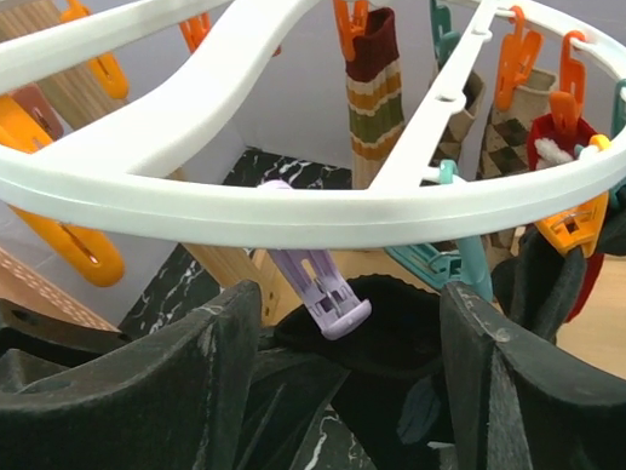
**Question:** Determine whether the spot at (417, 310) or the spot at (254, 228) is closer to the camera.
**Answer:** spot at (254, 228)

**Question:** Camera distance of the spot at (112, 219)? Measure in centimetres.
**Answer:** 13.3

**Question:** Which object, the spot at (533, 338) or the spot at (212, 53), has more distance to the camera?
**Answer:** spot at (212, 53)

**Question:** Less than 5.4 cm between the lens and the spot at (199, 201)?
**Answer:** no

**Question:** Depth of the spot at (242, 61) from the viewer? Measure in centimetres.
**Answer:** 19.1

